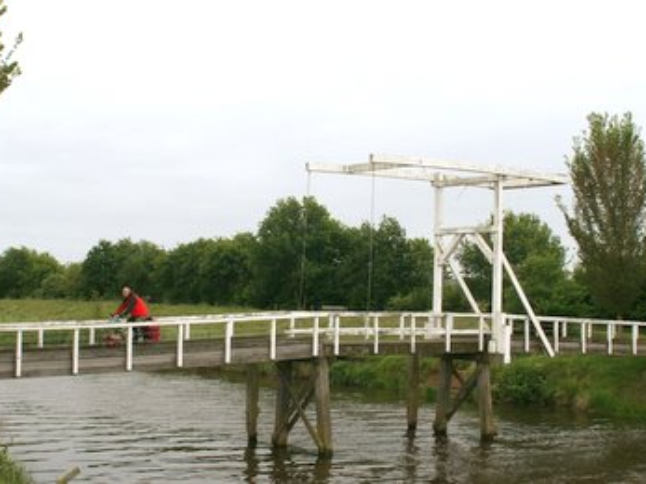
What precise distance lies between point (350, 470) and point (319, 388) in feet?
7.75

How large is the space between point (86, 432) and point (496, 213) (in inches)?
467

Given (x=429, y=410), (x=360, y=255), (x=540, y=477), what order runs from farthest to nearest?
(x=360, y=255) > (x=429, y=410) > (x=540, y=477)

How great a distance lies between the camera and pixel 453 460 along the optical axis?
931 inches

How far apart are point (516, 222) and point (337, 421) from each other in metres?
45.3

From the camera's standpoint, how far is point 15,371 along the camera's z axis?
19049mm

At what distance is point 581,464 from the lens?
926 inches

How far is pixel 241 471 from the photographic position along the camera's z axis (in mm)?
21338

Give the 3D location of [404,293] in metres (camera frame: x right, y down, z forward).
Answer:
(5.45, 3.42, 71.07)

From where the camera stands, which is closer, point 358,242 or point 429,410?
point 429,410

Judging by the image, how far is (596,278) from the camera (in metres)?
37.0

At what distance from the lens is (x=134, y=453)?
2318 cm

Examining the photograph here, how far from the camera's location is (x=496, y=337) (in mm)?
27415

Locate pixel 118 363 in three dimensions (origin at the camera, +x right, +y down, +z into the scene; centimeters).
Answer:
(-396, 236, 2030)

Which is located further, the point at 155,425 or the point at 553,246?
the point at 553,246

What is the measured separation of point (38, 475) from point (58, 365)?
2.08 m

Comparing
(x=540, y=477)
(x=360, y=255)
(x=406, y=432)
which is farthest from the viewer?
(x=360, y=255)

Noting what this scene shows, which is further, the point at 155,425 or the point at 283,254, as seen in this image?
the point at 283,254

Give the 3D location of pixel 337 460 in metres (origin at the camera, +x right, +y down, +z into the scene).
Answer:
(0.32, 4.79, 23.19)

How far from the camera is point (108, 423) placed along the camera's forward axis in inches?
1108

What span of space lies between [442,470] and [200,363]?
5572 millimetres

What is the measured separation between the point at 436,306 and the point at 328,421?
223 inches

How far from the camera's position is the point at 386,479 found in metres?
21.0
